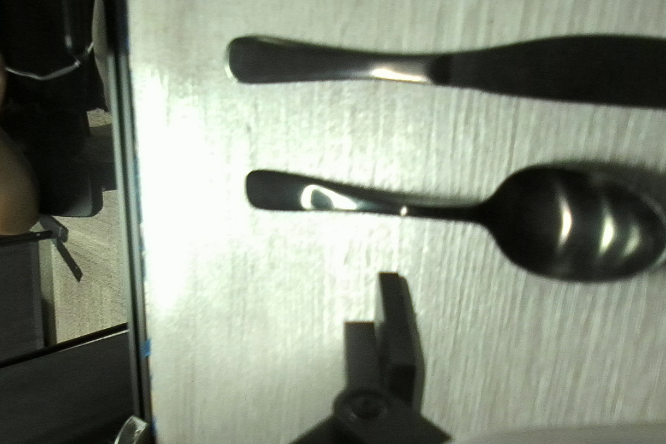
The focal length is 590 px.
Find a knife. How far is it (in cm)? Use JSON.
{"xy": [620, 70], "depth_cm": 18.5}
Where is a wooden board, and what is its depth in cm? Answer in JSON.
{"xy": [551, 353], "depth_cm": 22.1}
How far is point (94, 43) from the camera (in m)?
0.34
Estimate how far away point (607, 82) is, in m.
0.19
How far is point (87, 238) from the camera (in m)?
1.98
